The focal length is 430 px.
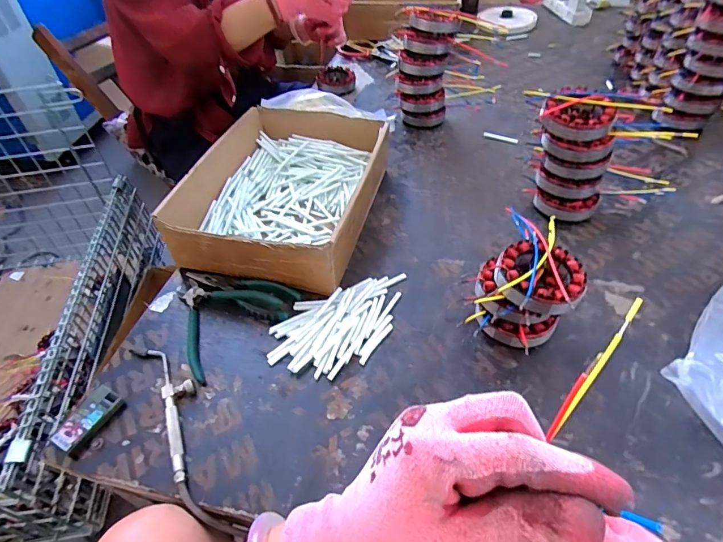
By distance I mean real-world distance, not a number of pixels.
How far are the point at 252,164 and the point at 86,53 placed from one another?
2.544 ft

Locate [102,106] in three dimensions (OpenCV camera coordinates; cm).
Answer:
(-65.4, -41.5, 105.5)

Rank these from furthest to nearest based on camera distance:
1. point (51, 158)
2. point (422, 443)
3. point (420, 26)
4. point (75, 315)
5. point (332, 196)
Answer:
point (51, 158) → point (75, 315) → point (420, 26) → point (332, 196) → point (422, 443)

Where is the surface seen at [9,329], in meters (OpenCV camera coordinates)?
(-0.946, 0.157, 1.116)

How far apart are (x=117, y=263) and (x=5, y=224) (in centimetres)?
63.6

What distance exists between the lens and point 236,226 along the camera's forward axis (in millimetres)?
605

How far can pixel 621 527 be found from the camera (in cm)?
20.6

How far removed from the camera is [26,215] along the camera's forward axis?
4.520 ft

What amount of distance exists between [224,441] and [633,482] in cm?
38.1

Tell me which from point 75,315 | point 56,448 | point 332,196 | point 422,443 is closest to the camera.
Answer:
point 422,443

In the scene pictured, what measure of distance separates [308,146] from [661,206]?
0.552 meters

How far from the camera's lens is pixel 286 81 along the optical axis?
1.202m

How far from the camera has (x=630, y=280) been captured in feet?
1.819

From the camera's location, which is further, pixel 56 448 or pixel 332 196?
pixel 332 196

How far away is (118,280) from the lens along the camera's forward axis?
100.2cm

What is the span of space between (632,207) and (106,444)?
0.754m

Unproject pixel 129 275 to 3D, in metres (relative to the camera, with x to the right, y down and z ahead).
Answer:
(-0.592, 0.011, 1.068)

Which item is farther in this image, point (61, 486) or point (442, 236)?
point (61, 486)

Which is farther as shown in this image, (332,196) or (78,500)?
(78,500)

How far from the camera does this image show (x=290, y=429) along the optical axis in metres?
0.425

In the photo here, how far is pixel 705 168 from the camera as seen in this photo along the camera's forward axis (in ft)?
2.346

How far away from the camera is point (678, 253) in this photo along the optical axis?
1.919ft

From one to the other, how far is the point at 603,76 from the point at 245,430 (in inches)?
40.64
